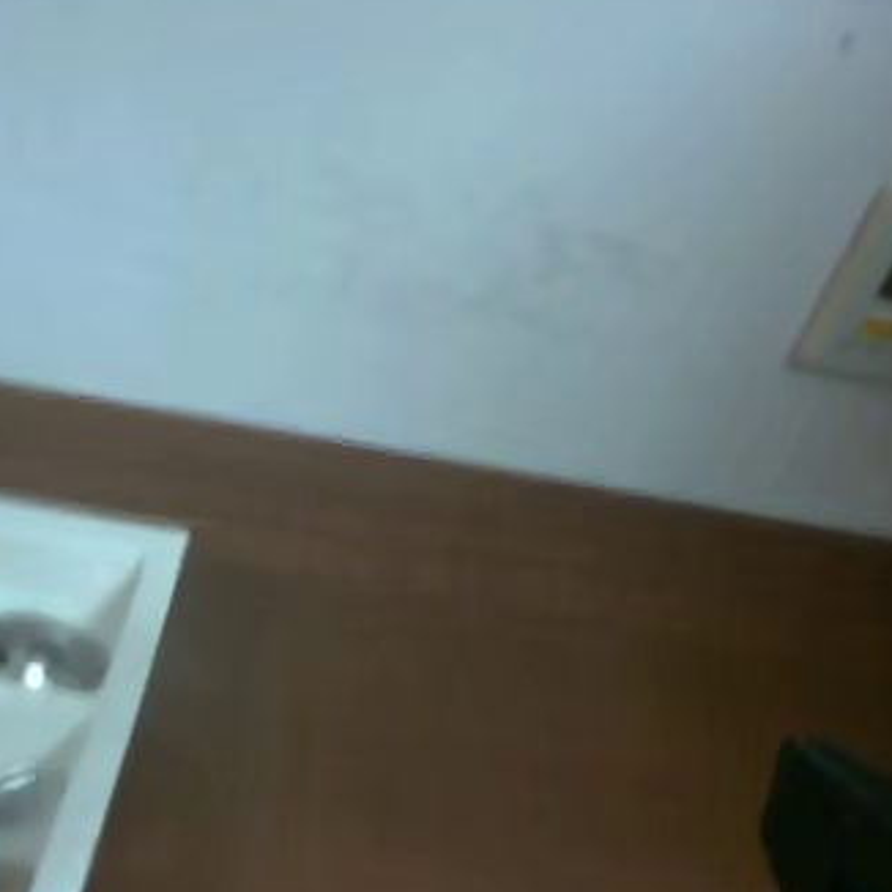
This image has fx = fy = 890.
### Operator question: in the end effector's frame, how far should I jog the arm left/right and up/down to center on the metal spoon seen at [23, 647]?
Go 6.2 inches to the left and 8.0 inches down.

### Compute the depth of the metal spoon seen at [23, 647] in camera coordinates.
About 17.5 inches.

